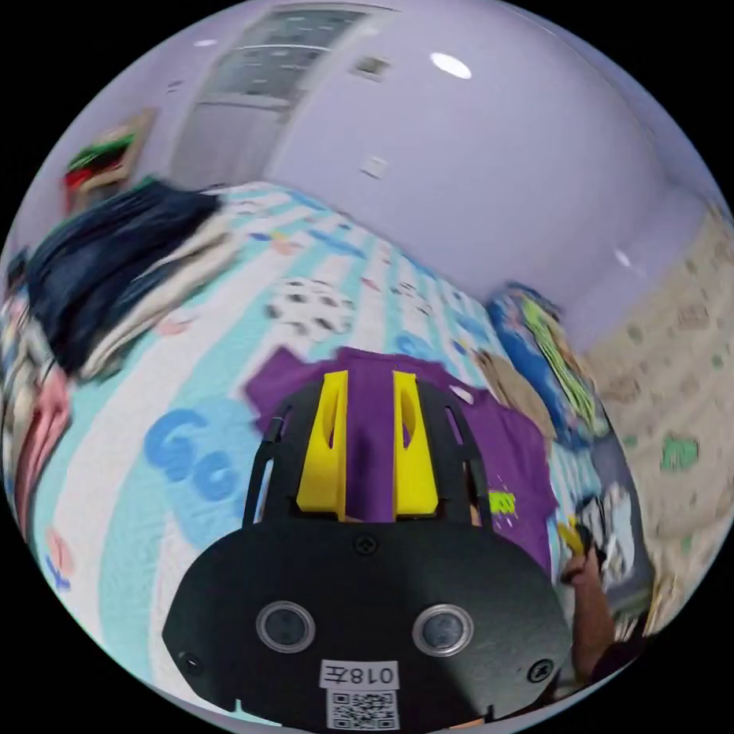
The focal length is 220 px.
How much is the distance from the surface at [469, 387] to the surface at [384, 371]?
Around 26.7cm, point to point.

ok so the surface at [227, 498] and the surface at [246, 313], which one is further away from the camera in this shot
The surface at [246, 313], it's more distant.

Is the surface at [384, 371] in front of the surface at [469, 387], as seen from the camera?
Yes.

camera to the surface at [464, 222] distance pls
The surface at [464, 222] sits about 93.2cm away.

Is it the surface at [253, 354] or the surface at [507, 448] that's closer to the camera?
The surface at [253, 354], by the look of it.

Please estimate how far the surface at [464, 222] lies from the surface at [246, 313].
It's about 112.3cm.

